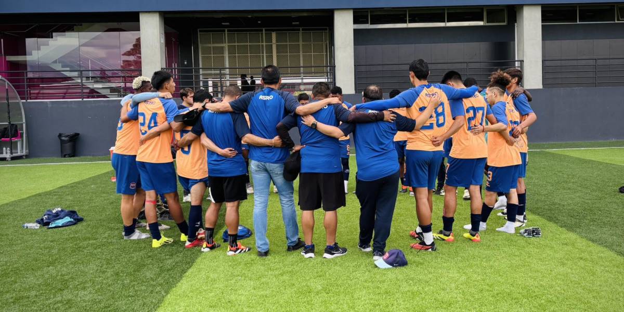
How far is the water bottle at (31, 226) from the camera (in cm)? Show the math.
Endpoints: (22, 225), (40, 225)
Real size ~ 26.7 cm
Size in pixels = 40 - 22 = 18 px
Focal length ~ 460 px
Distance from the camera = focal length * real size / size in pixels = 460 * 26.7 / 18 = 682.3 cm
